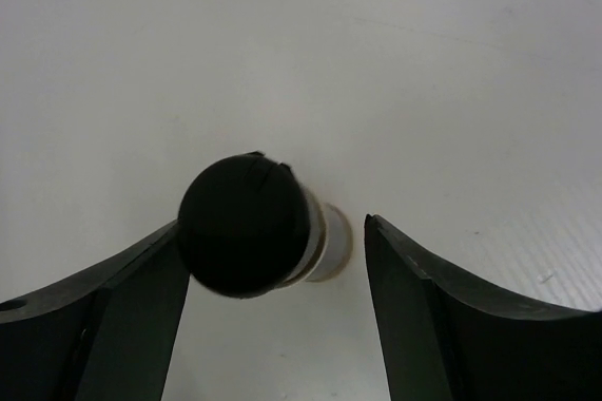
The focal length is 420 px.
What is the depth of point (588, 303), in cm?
17.3
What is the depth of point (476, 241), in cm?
19.1
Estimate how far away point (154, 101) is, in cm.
26.1
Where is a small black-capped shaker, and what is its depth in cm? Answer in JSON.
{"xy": [256, 234], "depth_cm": 11.1}
